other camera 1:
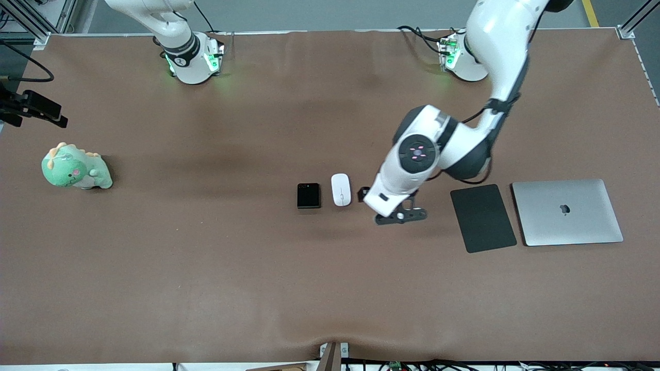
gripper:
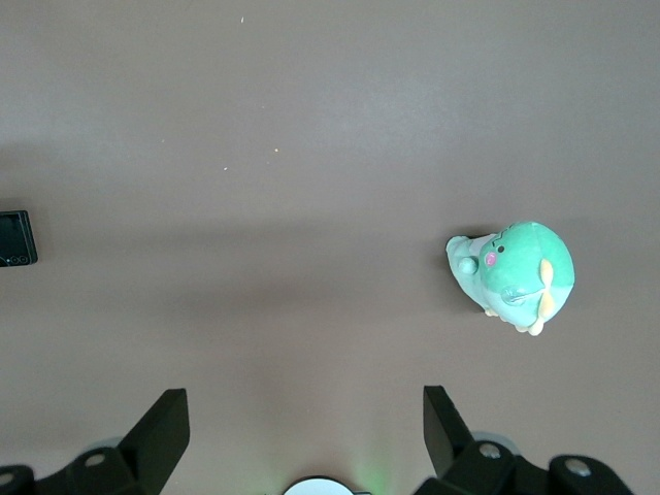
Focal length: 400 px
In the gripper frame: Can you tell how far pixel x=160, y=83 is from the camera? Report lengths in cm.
56.2 cm

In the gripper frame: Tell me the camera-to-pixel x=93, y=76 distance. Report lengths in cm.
56.1 cm

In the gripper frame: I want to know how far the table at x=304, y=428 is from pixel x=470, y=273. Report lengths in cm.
39.5 cm

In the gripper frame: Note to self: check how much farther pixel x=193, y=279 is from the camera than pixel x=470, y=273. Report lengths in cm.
10.1 cm

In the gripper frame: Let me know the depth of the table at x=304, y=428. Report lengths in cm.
68.6 cm

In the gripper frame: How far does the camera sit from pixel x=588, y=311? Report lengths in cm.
63.5 cm

